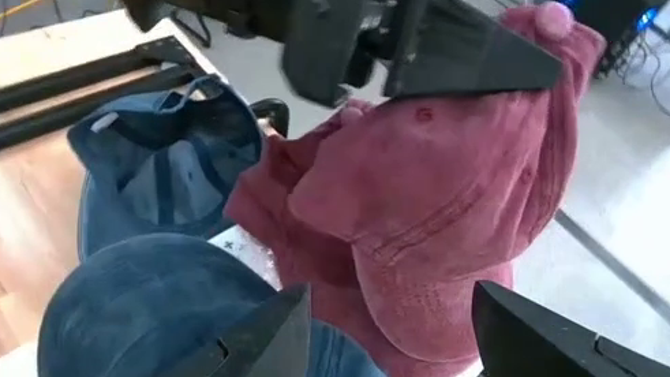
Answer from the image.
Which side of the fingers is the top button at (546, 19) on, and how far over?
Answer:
right: 0.070 meters
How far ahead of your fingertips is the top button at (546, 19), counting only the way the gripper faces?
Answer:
approx. 0.110 meters
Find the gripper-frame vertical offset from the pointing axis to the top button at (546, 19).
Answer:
up: 0.071 meters
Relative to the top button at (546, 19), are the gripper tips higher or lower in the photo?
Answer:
lower
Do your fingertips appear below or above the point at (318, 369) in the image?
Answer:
above
